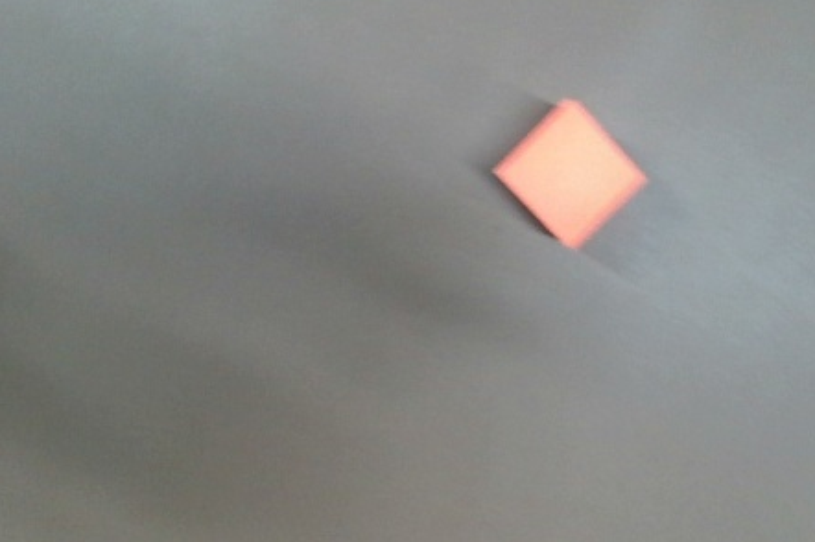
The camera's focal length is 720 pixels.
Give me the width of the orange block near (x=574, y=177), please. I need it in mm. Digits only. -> 66
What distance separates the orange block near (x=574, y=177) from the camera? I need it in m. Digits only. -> 0.409
